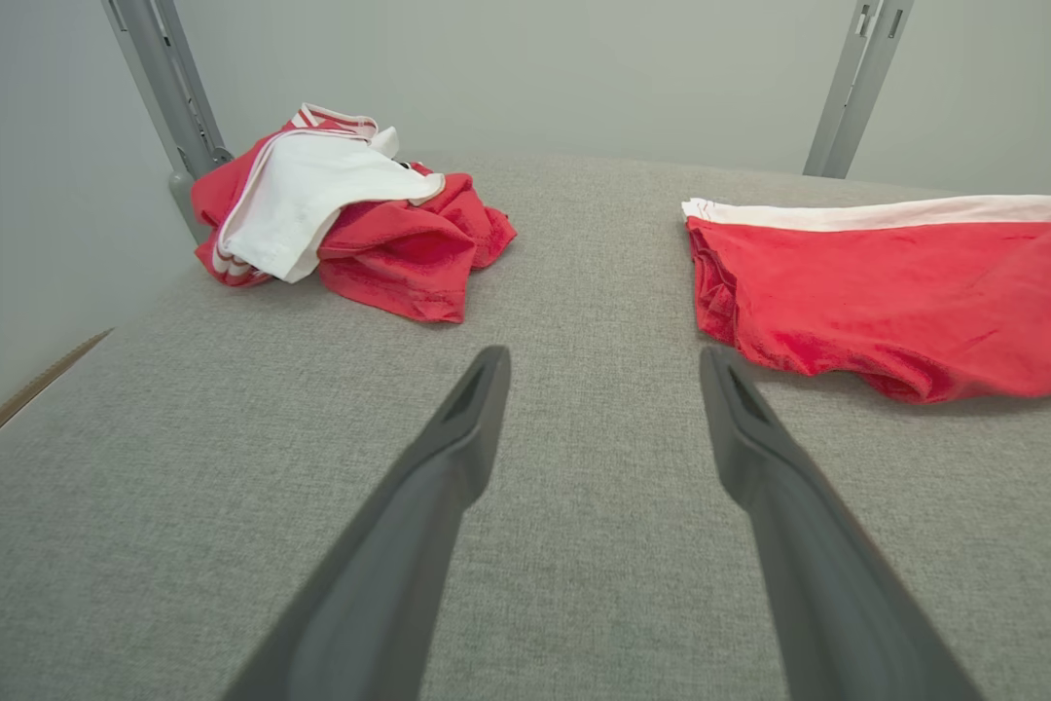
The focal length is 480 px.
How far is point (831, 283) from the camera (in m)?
0.276
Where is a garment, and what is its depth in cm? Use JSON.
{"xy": [310, 205], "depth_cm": 24.1}
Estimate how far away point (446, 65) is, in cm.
69.4
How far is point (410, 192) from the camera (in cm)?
27.7
